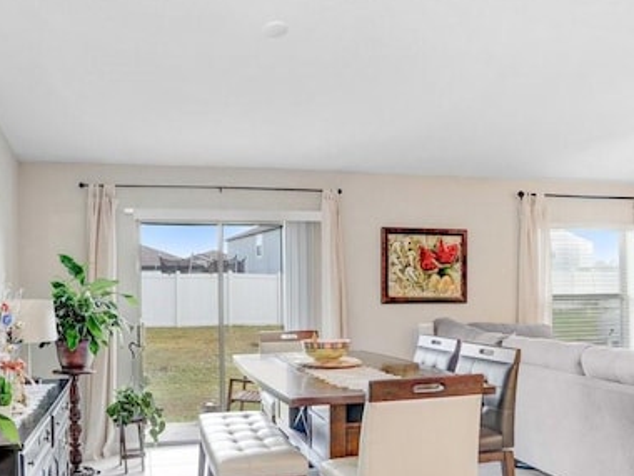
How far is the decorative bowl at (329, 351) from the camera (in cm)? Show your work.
Endpoints: (304, 350), (349, 350)
Actual size ≈ 23.9 cm
Size in pixels = 349 − 304 = 45 px
Focal length ≈ 570 px
Distance = focal length × actual size ÷ size in pixels = 570 × 23.9 ÷ 45 = 302.7 cm
